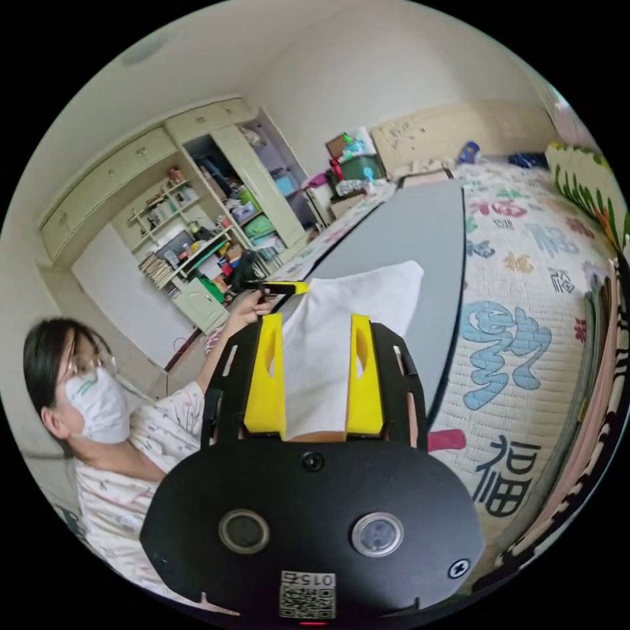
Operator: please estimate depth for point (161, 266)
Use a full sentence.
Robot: The camera is separated from point (161, 266) by 2126 mm.
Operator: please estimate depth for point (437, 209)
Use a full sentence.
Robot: The camera is separated from point (437, 209) by 669 mm.
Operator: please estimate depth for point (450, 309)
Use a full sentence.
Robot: The camera is separated from point (450, 309) by 309 mm.
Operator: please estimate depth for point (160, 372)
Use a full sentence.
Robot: The camera is separated from point (160, 372) by 2703 mm.
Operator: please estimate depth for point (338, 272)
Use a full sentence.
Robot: The camera is separated from point (338, 272) by 657 mm.
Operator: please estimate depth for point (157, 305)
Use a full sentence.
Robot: The camera is separated from point (157, 305) by 2621 mm.
